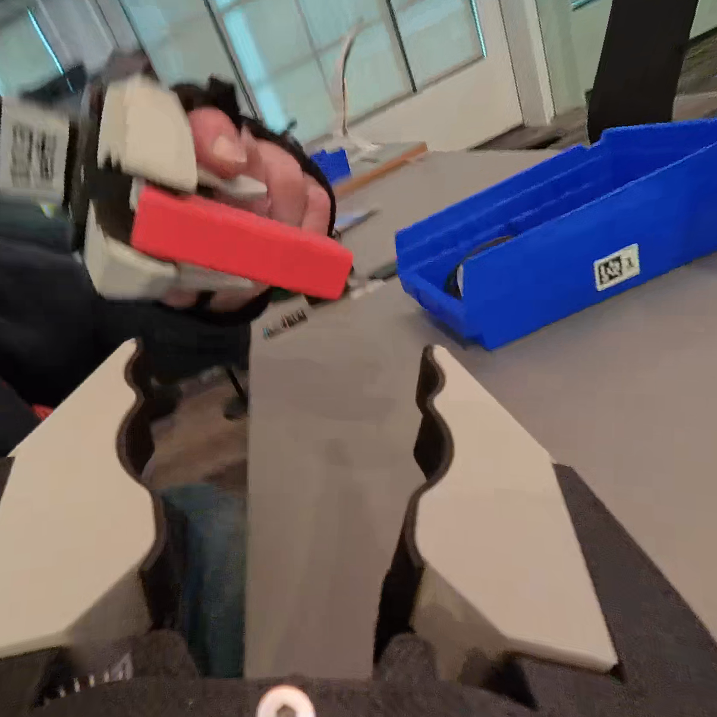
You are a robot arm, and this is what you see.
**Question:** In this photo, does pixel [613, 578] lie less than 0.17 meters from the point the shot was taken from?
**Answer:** Yep

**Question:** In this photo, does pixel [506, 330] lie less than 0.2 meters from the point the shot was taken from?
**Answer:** Nope

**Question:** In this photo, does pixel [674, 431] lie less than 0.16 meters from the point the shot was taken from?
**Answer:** Nope

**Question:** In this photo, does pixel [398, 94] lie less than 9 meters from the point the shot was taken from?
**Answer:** Yep

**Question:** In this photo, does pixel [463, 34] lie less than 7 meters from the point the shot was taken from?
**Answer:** Yep

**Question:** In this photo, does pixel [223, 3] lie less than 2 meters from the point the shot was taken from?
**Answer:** Nope

